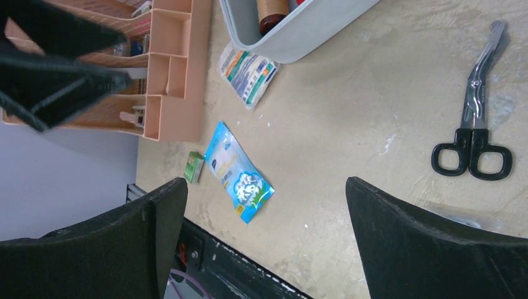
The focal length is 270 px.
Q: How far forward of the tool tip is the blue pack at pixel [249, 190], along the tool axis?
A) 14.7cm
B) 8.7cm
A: A) 14.7cm
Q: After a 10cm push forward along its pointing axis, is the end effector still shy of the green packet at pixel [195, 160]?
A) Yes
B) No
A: A) Yes
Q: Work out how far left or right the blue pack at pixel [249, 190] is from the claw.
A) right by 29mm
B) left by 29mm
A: B) left by 29mm
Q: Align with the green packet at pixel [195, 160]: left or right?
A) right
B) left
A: B) left
